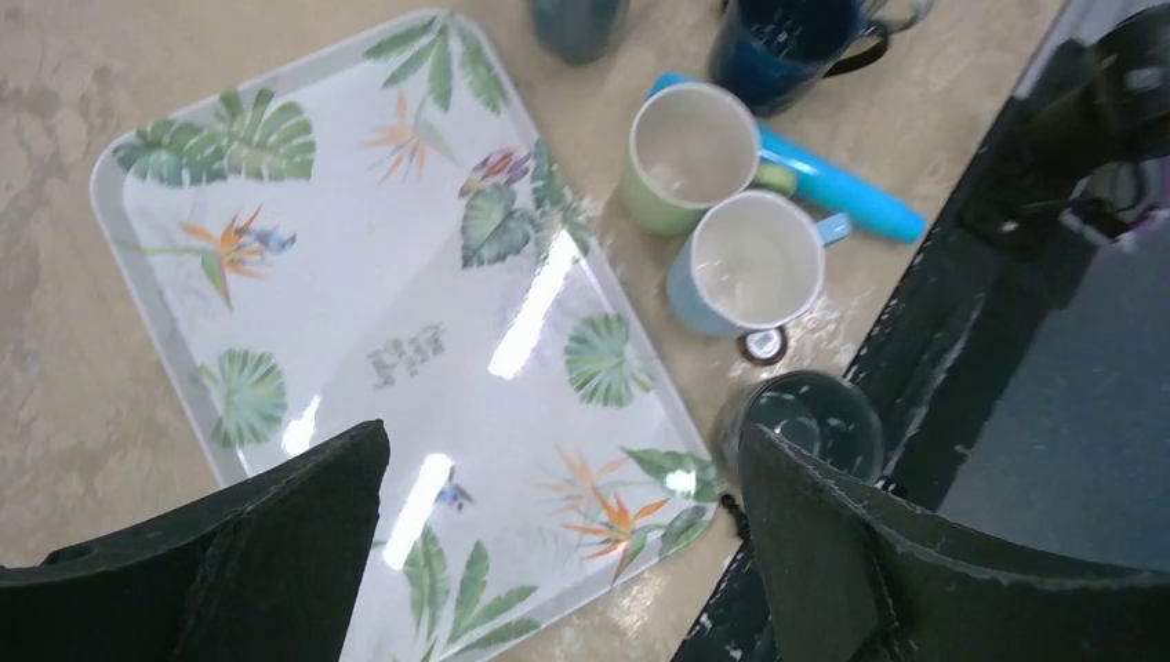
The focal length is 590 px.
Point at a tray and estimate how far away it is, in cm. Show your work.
Position in the image: (373, 317)
Edge pixels: (266, 76), (544, 626)
Apparent size = √((544 − 266)² + (626 − 76)²) = 616 px
Actual size ≈ 44.8 cm
Depth = focal length × actual size ÷ apparent size = 590 × 44.8 ÷ 616 = 42.9 cm
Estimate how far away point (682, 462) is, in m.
0.438
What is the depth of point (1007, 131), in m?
0.488
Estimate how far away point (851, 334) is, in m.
0.464
